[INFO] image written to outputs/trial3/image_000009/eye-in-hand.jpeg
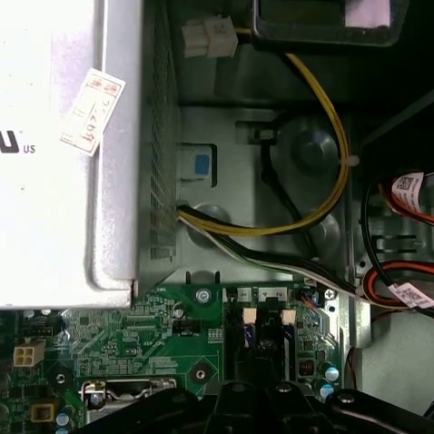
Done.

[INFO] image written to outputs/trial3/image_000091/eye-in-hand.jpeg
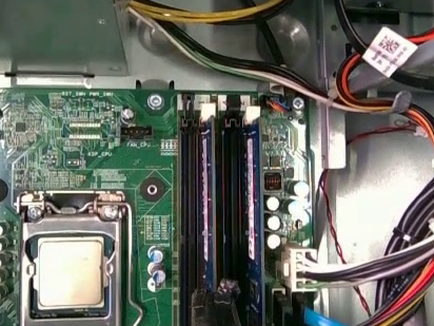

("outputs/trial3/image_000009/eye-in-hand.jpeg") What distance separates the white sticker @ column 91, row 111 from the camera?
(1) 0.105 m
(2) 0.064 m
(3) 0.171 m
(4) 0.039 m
2
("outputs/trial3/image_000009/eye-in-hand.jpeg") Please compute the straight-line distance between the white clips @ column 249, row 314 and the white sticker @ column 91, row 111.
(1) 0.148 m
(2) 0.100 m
1
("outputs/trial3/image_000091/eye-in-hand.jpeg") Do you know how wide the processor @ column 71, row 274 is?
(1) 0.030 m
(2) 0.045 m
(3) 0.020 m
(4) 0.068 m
1
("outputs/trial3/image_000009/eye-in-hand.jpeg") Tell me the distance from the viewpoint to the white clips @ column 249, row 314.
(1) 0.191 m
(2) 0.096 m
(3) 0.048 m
1
